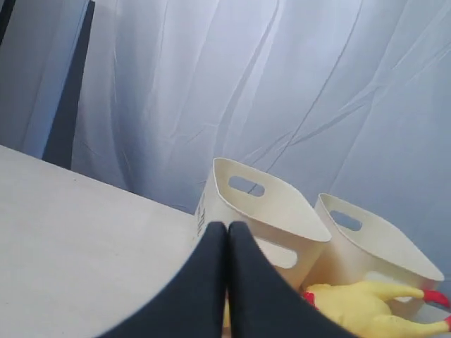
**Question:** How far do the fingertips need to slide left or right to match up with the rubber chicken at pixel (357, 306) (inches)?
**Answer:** Right 6.7 inches.

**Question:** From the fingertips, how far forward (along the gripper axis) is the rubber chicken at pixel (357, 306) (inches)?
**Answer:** Approx. 9.9 inches.

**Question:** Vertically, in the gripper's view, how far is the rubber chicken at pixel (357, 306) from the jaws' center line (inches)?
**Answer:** Down 10.7 inches.

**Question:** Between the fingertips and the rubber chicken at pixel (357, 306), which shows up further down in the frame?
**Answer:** The rubber chicken at pixel (357, 306).

